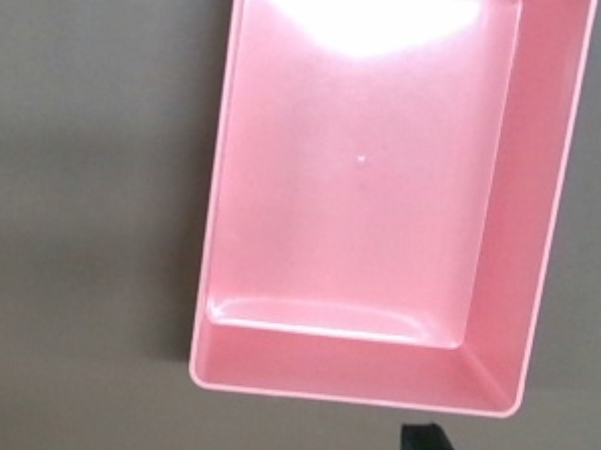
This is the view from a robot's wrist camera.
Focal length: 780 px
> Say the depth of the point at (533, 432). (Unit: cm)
Roughly 71.2 cm.
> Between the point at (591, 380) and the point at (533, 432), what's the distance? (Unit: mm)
Roughly 67 mm.
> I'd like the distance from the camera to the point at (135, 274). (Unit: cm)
Roughly 63.7 cm.
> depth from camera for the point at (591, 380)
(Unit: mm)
Roughly 706 mm.
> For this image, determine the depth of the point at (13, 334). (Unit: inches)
Roughly 25.1 in.
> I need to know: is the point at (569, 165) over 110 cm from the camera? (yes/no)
No.
